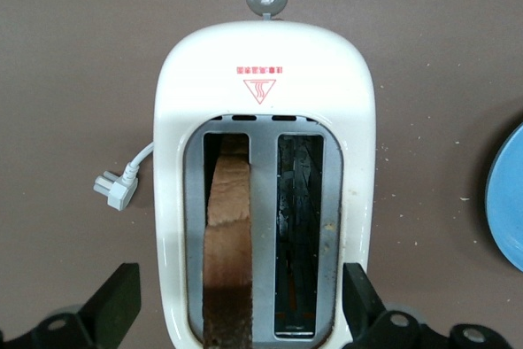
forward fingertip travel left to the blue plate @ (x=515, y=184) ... 18.0 cm
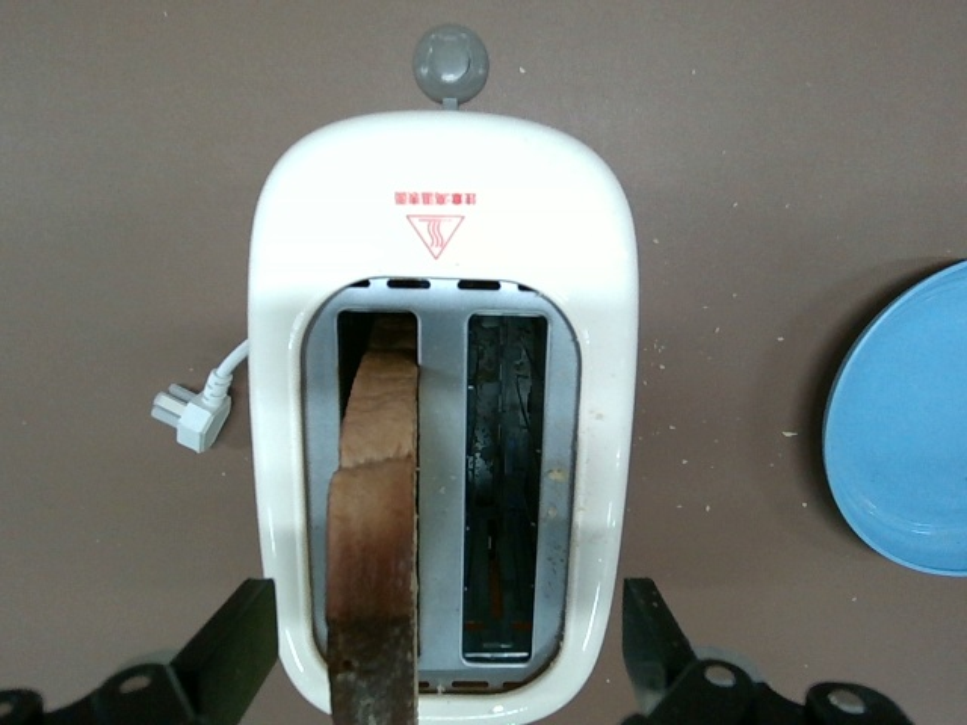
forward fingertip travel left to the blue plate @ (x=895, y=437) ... 19.4 cm
